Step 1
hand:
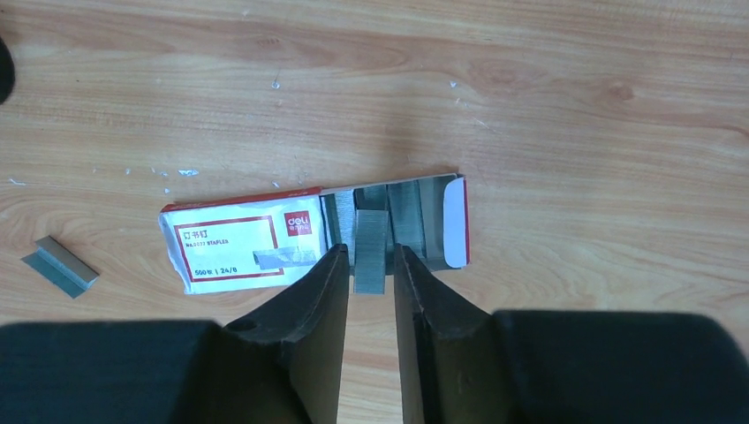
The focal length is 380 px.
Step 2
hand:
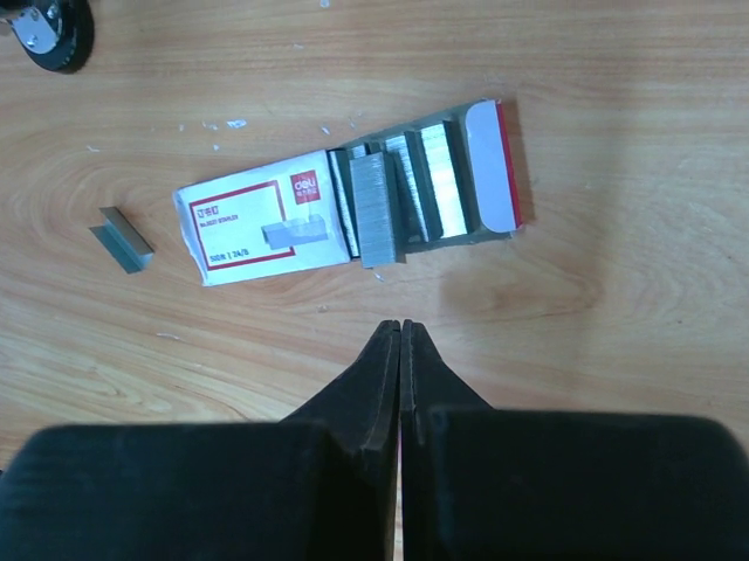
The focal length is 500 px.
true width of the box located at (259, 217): 1.5 inches.
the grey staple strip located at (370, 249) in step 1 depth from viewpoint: 5.8 inches.
